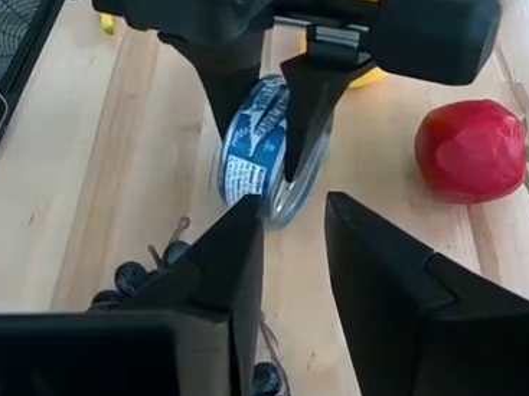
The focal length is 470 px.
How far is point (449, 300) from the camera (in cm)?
6.1
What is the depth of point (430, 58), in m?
0.163
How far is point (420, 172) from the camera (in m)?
0.316
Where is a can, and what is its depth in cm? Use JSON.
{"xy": [252, 154], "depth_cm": 23.3}
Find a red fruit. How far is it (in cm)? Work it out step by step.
Location: (470, 147)
Edges: (471, 101), (471, 202)
Span in the image = 202 - 101 = 101 px
True span ≈ 5.9 cm
Depth = focal length * true span / span in the image = 470 * 5.9 / 101 = 27.5 cm
